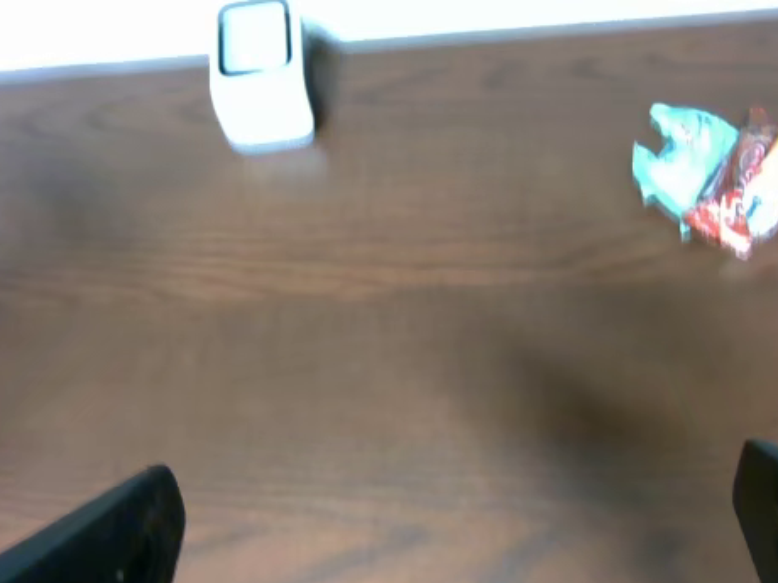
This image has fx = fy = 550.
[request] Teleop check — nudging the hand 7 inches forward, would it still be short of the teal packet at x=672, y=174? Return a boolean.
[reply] True
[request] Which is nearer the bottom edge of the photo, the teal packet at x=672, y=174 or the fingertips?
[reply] The fingertips
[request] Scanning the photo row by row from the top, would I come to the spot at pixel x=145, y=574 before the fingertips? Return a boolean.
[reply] False
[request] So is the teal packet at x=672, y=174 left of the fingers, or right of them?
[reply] Right
